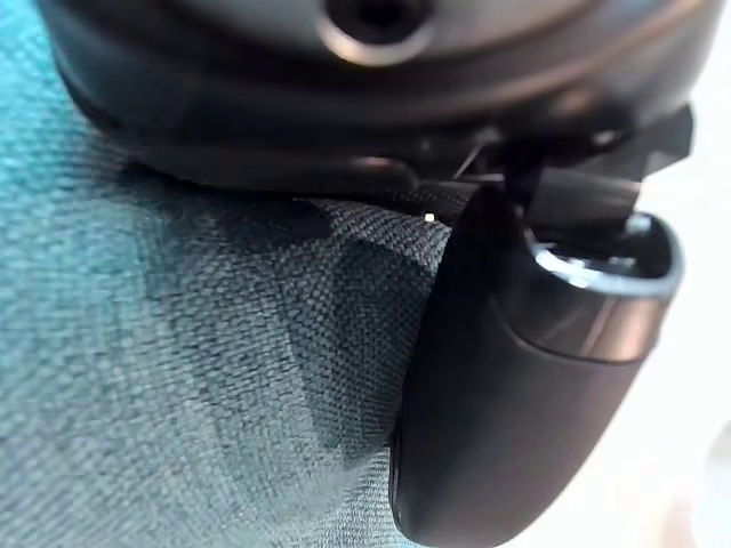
**What's the distance to the fabric at (171, 400) from the camera position?**
It's about 6.1 cm away.

**Compute the depth of the surface at (331, 454) in camera coordinates.**
It's about 7.9 cm away.

**How much distance separates the camera from the surface at (290, 203)?**
Close to 6.7 cm.

**What is the distance between the surface at (331, 454) and the fabric at (171, 400), measured point to point?**
The distance is about 3.6 cm.

**Has the surface at (284, 416) got more than 13 cm of space between it and the camera? Reply YES or NO.**
NO

**Quick one: depth of the surface at (531, 498)?**
Around 6.6 cm.

